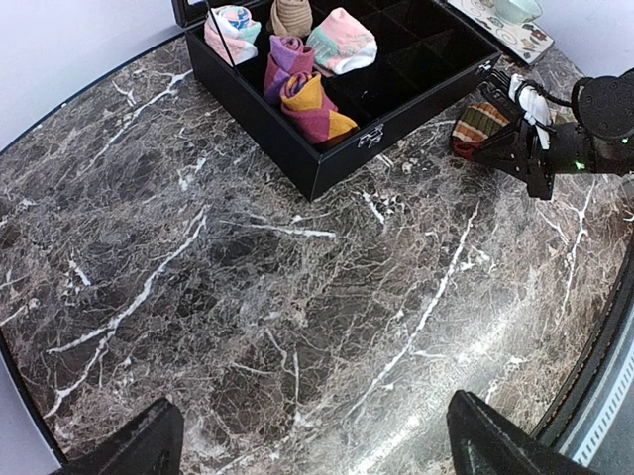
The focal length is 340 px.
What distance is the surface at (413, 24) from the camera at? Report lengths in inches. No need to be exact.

Depth: 17 in.

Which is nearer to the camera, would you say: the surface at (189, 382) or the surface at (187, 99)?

The surface at (189, 382), I think.

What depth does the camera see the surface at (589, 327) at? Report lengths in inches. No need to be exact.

It's roughly 13 in from the lens.

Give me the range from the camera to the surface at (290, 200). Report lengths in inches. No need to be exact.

Depth: 14 in.

